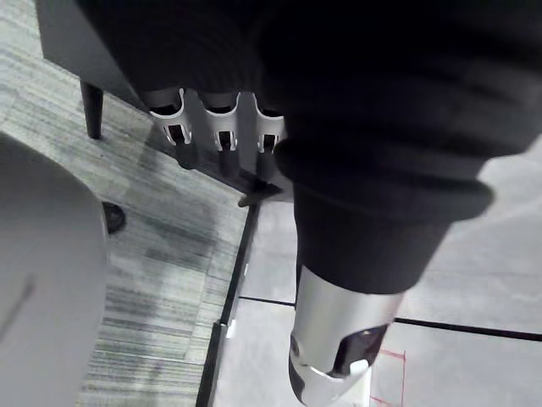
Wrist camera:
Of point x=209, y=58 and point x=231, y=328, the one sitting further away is point x=231, y=328.
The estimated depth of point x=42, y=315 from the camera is 11.8 centimeters.
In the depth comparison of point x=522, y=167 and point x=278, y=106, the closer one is point x=278, y=106.
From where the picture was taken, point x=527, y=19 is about 4.3 centimeters away.
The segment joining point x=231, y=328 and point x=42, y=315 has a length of 65.2 centimeters.
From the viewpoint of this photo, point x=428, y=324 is 32.2 centimeters away.
